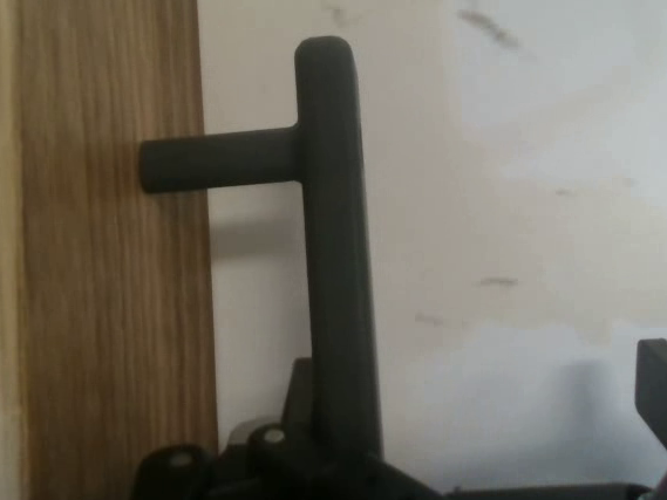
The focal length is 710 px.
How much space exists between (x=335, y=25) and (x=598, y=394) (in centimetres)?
14.9

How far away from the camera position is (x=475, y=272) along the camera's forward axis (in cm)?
23.0

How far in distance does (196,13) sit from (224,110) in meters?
0.034

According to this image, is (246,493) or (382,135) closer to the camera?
(246,493)

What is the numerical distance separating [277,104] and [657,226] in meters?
0.130

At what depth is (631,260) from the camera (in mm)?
223

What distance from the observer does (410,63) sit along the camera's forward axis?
0.786 feet

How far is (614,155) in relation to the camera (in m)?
0.227

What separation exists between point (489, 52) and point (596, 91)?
0.037 m

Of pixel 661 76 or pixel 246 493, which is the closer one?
pixel 246 493

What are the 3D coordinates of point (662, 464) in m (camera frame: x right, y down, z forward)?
(0.100, 0.065, 0.215)

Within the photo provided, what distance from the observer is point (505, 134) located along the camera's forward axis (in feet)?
0.764

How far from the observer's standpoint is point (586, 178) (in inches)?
8.96

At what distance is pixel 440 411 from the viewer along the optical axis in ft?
0.743

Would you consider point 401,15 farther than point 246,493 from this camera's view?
Yes

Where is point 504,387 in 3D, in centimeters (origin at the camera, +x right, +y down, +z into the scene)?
(5.4, 4.4, 22.4)

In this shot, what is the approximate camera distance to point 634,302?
22.1 cm
